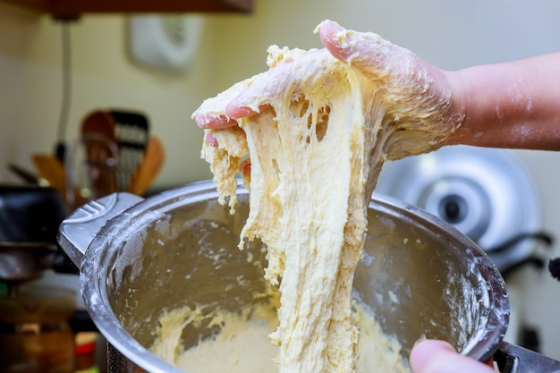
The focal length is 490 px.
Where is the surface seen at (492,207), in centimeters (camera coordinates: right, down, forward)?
(51, 5, 118)

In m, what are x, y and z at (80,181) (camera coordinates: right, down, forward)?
(-0.42, -0.01, 1.03)

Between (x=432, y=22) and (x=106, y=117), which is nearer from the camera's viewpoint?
(x=106, y=117)

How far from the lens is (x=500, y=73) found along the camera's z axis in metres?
0.46

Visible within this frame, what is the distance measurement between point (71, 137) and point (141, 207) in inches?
29.1

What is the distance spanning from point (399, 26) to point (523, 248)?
68 centimetres

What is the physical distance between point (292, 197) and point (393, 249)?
18 cm

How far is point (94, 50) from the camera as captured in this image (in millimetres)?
1202

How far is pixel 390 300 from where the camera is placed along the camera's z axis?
0.57 meters

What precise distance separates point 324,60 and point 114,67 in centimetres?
103

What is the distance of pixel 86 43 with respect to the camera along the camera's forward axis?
117 cm

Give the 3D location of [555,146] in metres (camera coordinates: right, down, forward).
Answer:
(0.29, -0.04, 0.51)

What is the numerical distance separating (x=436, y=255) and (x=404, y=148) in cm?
12

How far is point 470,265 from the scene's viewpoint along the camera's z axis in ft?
1.46

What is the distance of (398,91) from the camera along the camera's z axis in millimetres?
386

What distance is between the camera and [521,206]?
118 cm

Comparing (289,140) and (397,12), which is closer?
(289,140)

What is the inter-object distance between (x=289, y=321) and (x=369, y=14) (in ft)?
3.85

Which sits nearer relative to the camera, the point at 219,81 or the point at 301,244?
the point at 301,244

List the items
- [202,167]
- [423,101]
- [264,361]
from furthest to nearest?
1. [202,167]
2. [264,361]
3. [423,101]

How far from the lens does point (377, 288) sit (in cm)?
58

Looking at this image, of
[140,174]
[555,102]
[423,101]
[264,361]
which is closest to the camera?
[423,101]

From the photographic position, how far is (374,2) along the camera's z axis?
1.41 meters
